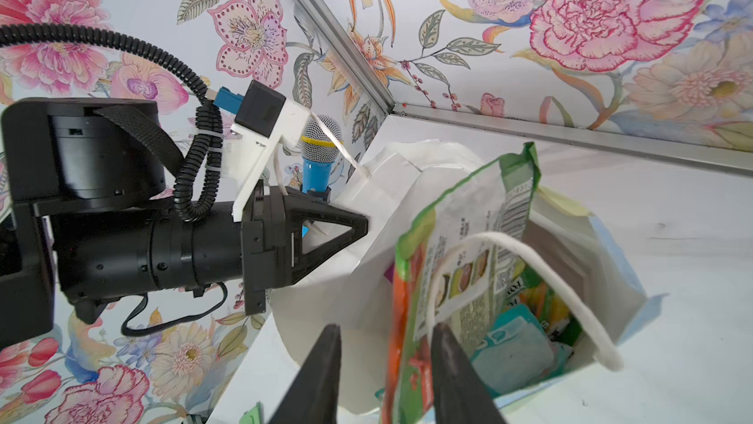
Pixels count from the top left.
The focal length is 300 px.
Assuming they are the same real size, which would fill less of this camera's frame, the blue toy microphone at pixel column 318, row 155 or the teal packet at pixel column 513, row 351?
(A) the teal packet
(B) the blue toy microphone
-> B
Between the teal packet at pixel column 513, row 351 and the blue toy microphone at pixel column 318, row 155, which would max() with key set to pixel x return, the teal packet at pixel column 513, row 351 or the blue toy microphone at pixel column 318, row 155?
(A) the blue toy microphone
(B) the teal packet
-> B
If the picture were flipped upside down, would the blue toy microphone at pixel column 318, row 155 be above the teal packet at pixel column 513, row 351?
(A) no
(B) yes
-> A
In a selfie-style mirrored version of this photo, is the teal packet at pixel column 513, row 351 on the right side?
(A) yes
(B) no
-> B
